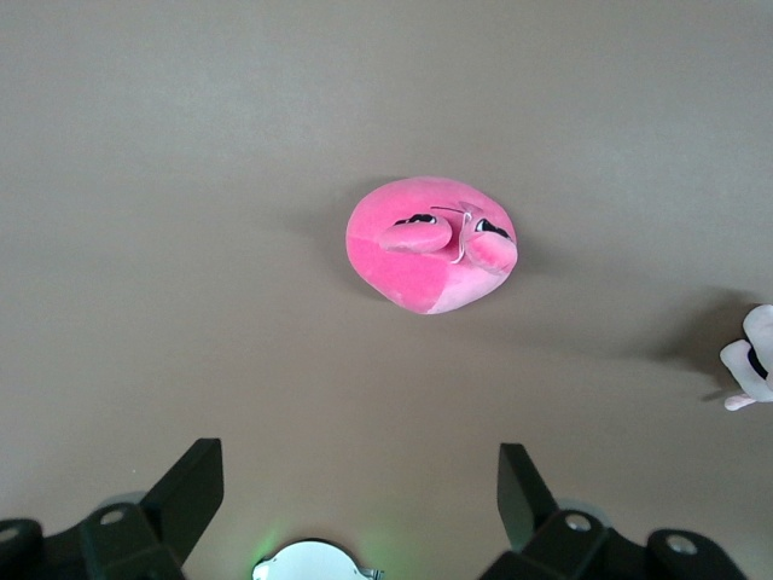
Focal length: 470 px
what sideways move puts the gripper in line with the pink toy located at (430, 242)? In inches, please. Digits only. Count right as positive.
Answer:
1.7
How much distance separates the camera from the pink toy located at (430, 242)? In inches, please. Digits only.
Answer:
15.6
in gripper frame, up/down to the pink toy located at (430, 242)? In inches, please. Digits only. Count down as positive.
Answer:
-3.4
